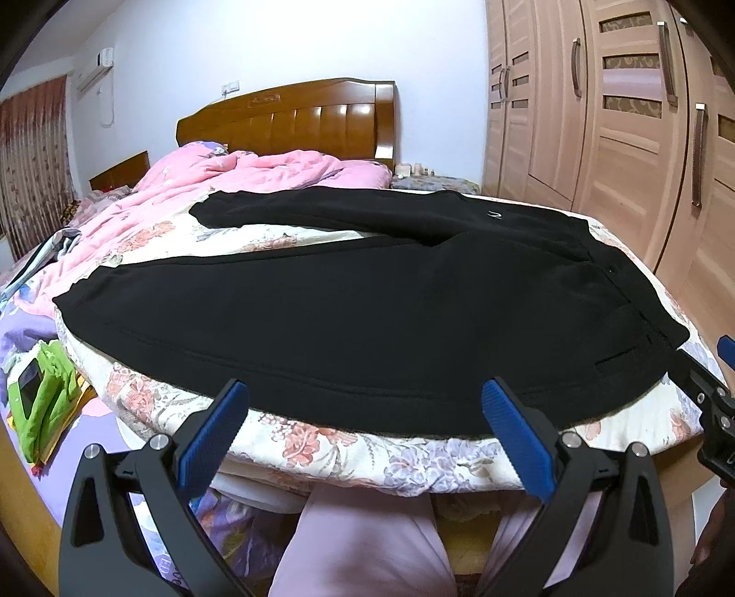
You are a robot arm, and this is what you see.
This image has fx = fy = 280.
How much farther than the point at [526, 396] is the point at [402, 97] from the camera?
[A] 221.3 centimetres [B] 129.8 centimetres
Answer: B
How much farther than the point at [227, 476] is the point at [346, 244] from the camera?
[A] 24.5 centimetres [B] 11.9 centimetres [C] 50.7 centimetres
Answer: B
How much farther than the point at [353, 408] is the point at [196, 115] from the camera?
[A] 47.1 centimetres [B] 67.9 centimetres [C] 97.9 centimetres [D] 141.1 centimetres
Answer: D
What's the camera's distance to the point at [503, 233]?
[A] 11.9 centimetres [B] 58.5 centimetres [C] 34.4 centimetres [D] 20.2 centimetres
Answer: C
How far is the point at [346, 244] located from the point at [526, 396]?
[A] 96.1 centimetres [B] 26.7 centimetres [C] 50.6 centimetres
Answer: B
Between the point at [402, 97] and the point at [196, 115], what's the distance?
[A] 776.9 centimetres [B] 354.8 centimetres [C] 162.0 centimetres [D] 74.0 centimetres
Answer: C
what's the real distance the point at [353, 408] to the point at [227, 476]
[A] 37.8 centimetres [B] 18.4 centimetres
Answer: B
